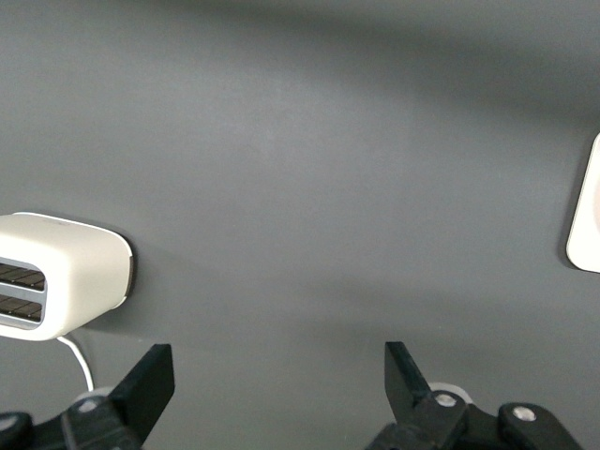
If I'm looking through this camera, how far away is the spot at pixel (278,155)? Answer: 56.6cm
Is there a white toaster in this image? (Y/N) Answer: Y
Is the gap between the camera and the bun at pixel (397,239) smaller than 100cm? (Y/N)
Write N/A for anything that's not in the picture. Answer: N/A
